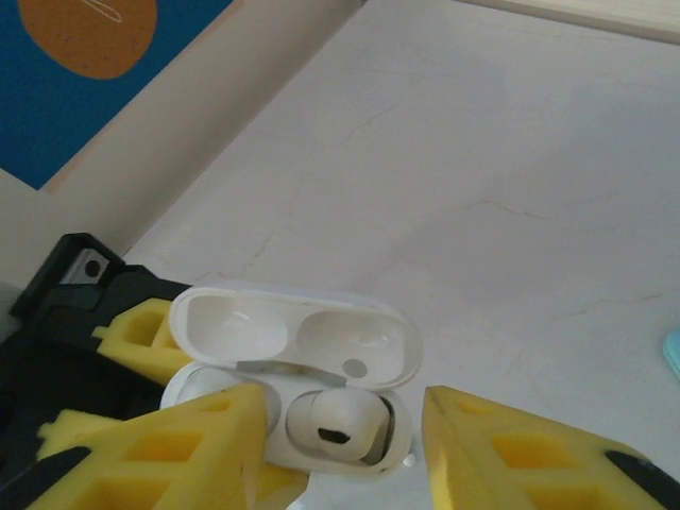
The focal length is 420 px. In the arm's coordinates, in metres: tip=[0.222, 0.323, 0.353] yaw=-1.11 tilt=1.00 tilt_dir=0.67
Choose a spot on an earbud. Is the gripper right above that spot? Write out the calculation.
Earbud: pixel (343, 422)
Spot straight below the gripper: (343, 404)
Gap right in the picture ~ 0.002 m
Gap up in the picture ~ -0.004 m
Picture right, in the arm's axes = (cos(yaw), sin(yaw)) = (cos(-1.11), sin(-1.11)) = (0.445, -0.896)
Picture up, in the arm's axes = (-sin(yaw), cos(yaw)) = (0.896, 0.445)
Move = gap right * picture right + gap up * picture up = 0.002 * (0.445, -0.896) + (-0.004) * (0.896, 0.445) = (-0.003, -0.004) m
Goal = tip + move = (0.222, 0.323) + (-0.003, -0.004) = (0.219, 0.319) m
Length of the move = sqrt((-0.003)**2 + (-0.004)**2) = 0.005 m
Lined up (within 0.02 m)? 0.005 < 0.02, so yes
